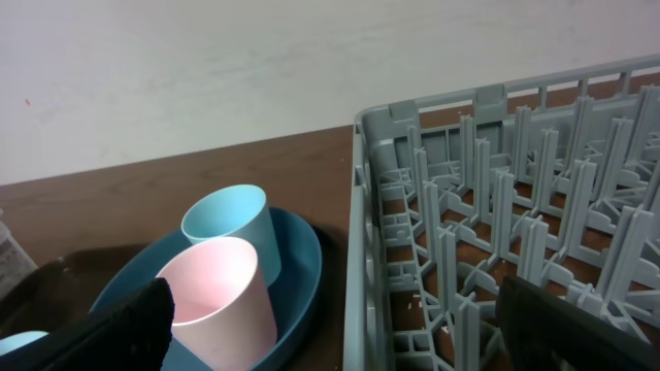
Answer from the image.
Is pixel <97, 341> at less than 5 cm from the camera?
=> No.
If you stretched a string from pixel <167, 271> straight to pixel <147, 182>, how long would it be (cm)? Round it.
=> Approx. 42 cm.
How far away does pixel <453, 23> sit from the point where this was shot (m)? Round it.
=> Approx. 0.49 m.
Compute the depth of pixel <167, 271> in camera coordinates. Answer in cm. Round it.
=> Approx. 23 cm.
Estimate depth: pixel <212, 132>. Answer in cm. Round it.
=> Approx. 63 cm.
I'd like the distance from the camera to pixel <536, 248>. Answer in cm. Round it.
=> Approx. 21 cm.
